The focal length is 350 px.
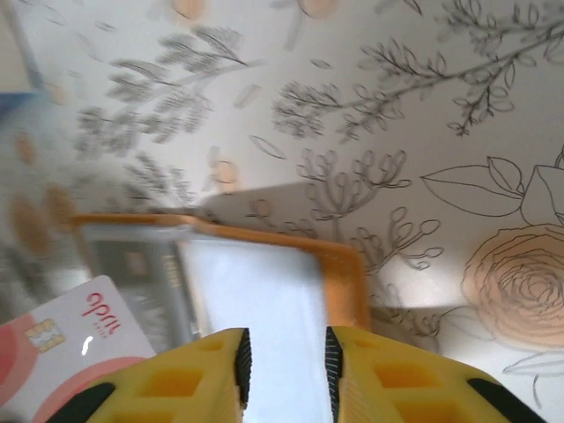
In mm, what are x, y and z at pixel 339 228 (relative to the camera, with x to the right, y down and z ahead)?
(19, 6, 118)

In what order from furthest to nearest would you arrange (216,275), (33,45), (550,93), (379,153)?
(33,45)
(216,275)
(379,153)
(550,93)

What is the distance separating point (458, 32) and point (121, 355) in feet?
0.50

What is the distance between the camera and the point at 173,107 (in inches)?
5.26

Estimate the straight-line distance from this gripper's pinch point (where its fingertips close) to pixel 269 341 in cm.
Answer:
4.6

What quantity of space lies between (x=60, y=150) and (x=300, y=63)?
13.8 centimetres

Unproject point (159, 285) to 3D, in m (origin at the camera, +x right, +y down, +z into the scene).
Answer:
(-0.056, 0.033, 0.154)

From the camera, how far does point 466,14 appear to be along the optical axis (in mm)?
84

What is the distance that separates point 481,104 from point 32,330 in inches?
6.15

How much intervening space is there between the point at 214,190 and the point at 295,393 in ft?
0.29

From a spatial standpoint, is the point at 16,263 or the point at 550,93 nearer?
the point at 550,93

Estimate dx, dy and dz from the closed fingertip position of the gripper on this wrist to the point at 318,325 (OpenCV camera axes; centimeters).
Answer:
(1.1, 0.6, 3.2)

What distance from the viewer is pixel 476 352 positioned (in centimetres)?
11.0

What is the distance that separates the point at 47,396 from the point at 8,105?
140 mm

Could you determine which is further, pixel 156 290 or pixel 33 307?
pixel 33 307

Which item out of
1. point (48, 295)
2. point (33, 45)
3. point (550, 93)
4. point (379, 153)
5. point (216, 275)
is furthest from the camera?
point (48, 295)

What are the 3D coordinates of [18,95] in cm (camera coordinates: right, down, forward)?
(-12.6, -5.5, 16.1)

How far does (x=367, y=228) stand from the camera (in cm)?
11.3

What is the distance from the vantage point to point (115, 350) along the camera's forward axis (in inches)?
5.08

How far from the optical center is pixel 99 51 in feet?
0.46

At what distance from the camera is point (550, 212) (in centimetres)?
8.9

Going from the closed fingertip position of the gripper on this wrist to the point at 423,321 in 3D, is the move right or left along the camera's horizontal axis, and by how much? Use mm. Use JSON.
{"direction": "right", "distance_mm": 45}

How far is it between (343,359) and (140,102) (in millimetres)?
124

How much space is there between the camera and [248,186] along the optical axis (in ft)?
0.42

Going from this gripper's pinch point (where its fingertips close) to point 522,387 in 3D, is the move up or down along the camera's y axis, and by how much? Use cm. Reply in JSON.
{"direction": "down", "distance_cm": 2.0}

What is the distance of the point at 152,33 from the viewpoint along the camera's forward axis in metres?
0.13

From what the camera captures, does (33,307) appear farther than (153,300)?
Yes
